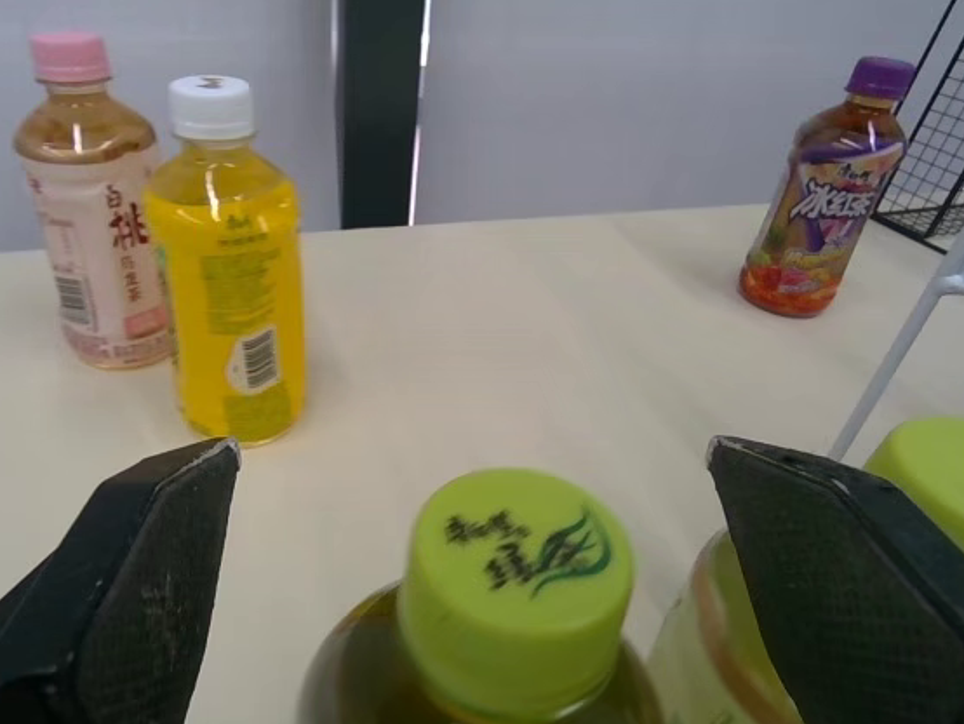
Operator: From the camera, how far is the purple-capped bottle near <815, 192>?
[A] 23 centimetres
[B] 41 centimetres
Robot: B
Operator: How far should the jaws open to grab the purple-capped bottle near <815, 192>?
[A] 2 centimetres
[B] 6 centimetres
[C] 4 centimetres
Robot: B
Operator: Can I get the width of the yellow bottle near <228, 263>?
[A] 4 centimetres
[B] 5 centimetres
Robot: B
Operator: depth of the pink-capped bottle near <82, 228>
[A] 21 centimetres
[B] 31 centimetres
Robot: B
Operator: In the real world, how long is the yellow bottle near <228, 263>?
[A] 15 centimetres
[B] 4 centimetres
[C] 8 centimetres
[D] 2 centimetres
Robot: A
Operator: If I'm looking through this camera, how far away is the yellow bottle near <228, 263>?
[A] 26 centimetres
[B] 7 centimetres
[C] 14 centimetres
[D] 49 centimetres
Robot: A
